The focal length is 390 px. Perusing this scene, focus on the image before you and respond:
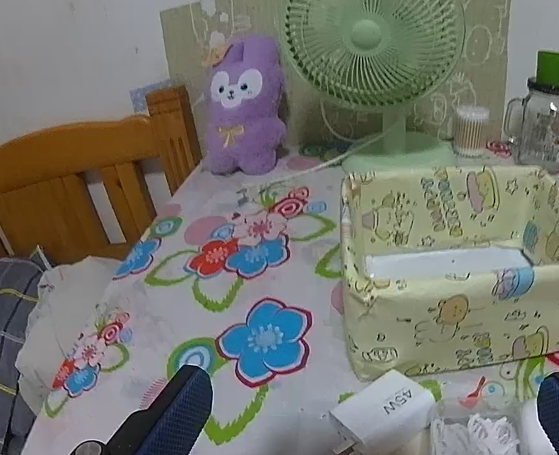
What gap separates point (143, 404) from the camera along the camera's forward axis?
29.2 centimetres

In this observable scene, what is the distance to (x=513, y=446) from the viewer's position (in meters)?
0.174

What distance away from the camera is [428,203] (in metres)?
0.344

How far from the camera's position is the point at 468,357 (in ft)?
0.807

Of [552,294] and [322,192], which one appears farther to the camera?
[322,192]

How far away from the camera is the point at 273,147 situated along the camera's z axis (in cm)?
61.2

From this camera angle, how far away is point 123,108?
2.358 ft

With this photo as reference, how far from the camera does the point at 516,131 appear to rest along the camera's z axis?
502mm

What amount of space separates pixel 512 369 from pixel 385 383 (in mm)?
107

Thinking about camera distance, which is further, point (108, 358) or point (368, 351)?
point (108, 358)

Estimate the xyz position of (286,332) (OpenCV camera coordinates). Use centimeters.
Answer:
(0.4, 9.1, 33.3)

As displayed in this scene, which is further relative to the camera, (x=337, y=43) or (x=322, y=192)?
(x=322, y=192)

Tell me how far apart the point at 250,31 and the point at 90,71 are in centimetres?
34.1

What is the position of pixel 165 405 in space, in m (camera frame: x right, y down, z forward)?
(-0.032, 0.044, 0.091)

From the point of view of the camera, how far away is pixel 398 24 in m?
0.369

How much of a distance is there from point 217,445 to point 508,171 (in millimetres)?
344

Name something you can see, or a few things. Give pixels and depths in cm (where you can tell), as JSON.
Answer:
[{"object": "cotton-swab jar", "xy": [471, 130], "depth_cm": 54.9}, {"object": "yellow cartoon-print box", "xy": [471, 270]}, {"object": "glass mug jar", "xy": [547, 117]}, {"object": "green desk fan", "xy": [375, 41], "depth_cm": 38.4}, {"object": "purple plush", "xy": [245, 104], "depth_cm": 58.2}, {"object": "white charger plug", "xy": [385, 404], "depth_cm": 22.5}]

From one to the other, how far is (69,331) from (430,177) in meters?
0.489
